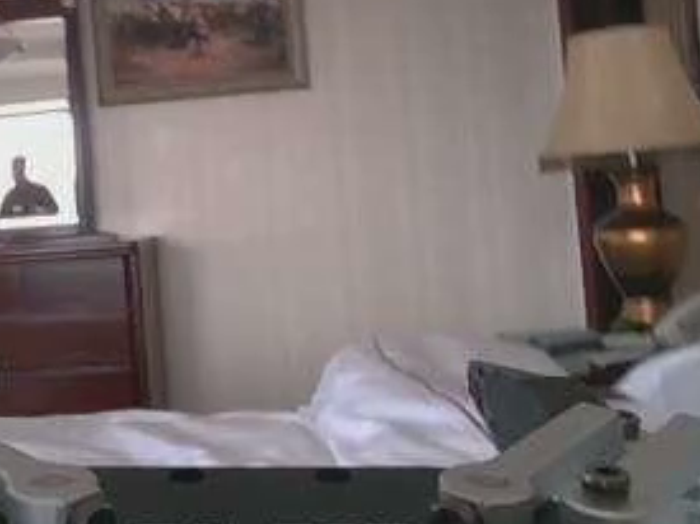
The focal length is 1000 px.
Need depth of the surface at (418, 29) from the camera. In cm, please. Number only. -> 372.4
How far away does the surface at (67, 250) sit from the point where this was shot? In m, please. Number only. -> 3.216
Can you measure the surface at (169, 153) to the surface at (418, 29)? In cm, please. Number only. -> 103.9
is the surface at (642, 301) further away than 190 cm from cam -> Yep
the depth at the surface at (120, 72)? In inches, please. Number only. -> 143.6
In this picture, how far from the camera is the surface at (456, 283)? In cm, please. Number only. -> 378.8
